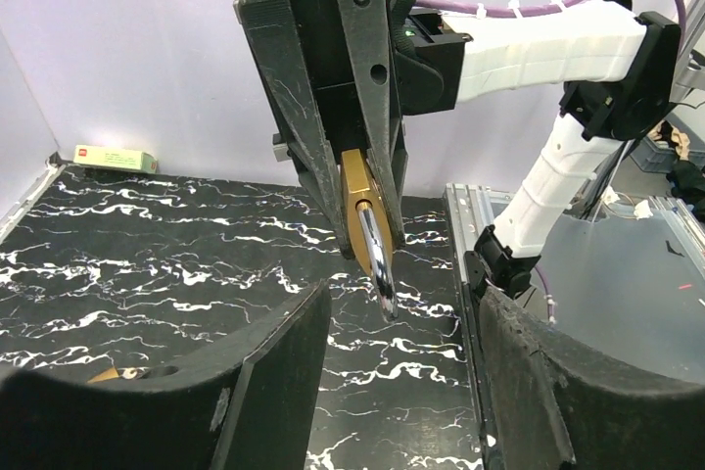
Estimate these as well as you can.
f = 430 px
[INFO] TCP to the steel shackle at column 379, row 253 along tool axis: 19 mm.
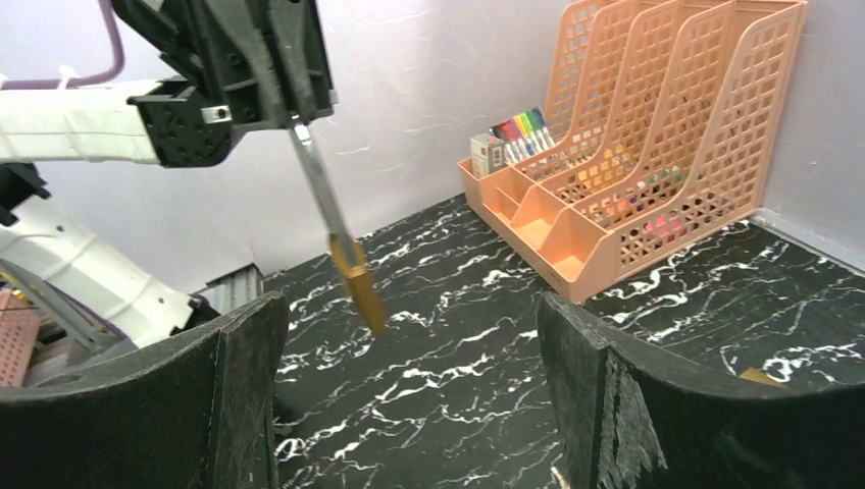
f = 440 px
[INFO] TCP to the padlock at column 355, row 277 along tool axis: 56 mm.
